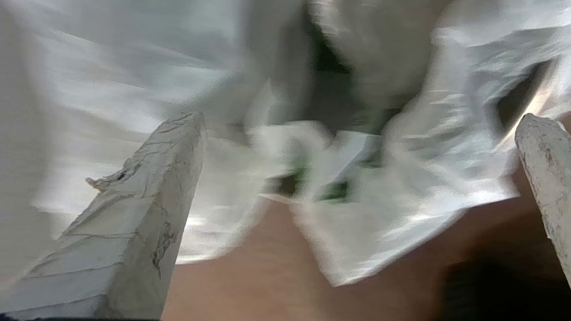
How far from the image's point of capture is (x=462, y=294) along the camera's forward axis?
52.3 centimetres

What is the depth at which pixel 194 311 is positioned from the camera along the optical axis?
0.99 metres

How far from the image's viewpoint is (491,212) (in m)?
0.51

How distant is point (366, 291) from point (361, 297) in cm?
2.5

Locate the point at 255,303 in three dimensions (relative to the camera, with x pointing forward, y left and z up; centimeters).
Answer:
(86.4, 6.1, -29.7)

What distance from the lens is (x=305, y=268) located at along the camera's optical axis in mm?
740

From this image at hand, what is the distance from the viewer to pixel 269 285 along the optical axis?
0.81 metres

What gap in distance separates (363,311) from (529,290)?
0.29 metres

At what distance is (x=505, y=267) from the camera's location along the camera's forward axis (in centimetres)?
54.7

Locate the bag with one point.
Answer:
(364,110)

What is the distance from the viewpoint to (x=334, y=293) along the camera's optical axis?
0.74 m

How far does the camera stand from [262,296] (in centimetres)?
84.3

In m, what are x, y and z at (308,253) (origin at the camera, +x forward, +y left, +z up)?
(0.711, -0.041, -0.162)
